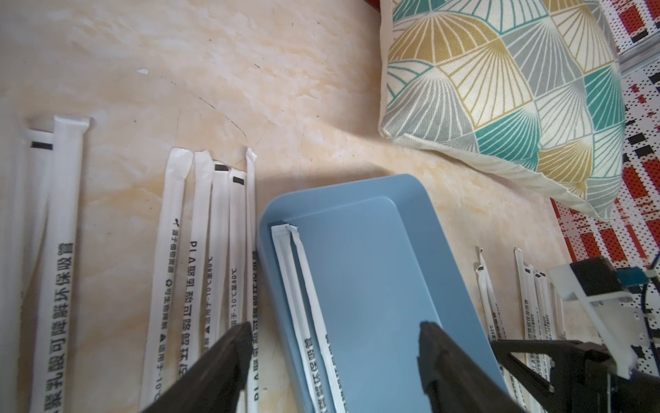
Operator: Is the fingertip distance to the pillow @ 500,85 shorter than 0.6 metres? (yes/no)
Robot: Yes
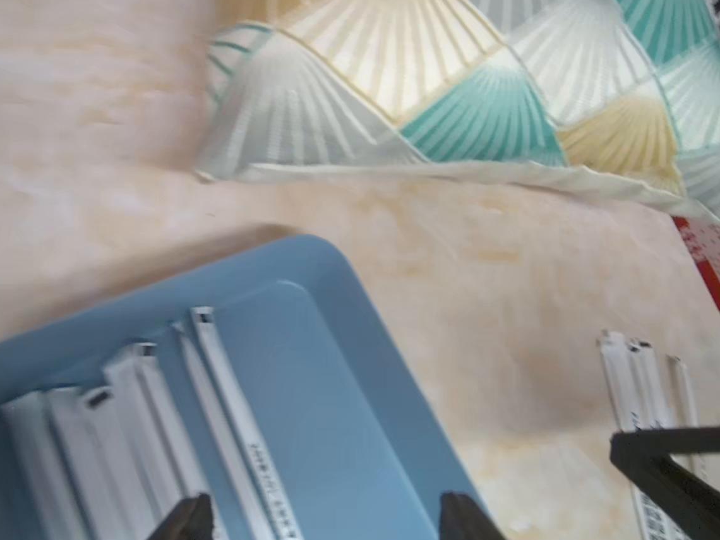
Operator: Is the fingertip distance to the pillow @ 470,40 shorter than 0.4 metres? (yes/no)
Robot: Yes
